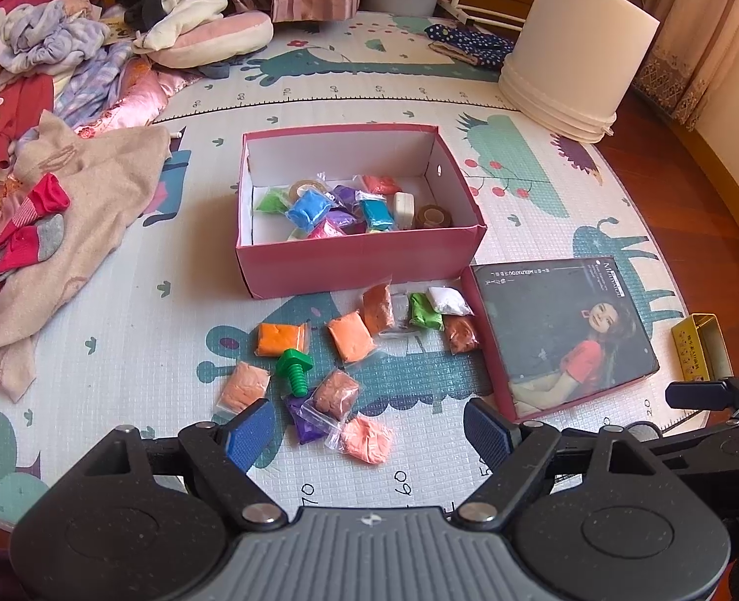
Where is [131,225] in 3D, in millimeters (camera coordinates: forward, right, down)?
(494, -381, -123)

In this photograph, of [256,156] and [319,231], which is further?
[256,156]

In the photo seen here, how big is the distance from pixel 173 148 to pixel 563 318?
72.0 cm

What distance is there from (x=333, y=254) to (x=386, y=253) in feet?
0.201

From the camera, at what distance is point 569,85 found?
0.638m

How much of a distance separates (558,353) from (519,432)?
14.92 inches

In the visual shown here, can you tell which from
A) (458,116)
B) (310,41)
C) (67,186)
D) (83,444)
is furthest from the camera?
(310,41)

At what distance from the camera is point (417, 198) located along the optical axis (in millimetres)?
558

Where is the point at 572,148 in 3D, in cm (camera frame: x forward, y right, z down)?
(72.0, 47.7, -36.4)

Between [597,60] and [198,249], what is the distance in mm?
870

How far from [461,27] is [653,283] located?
1.033m

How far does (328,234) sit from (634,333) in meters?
0.469

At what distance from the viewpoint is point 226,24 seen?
63.8 centimetres

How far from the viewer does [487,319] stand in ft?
1.429

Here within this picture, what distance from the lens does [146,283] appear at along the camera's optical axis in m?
0.448

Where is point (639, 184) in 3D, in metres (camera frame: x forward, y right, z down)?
(0.712, 0.677, -0.300)

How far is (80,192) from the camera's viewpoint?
41.6cm

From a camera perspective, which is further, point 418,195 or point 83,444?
point 418,195

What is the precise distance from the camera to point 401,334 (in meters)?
0.445

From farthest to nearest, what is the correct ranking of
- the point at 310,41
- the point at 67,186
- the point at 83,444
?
the point at 310,41, the point at 67,186, the point at 83,444

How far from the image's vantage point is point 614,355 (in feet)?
1.409

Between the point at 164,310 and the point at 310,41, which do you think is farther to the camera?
the point at 310,41

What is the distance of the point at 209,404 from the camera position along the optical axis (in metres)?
0.383
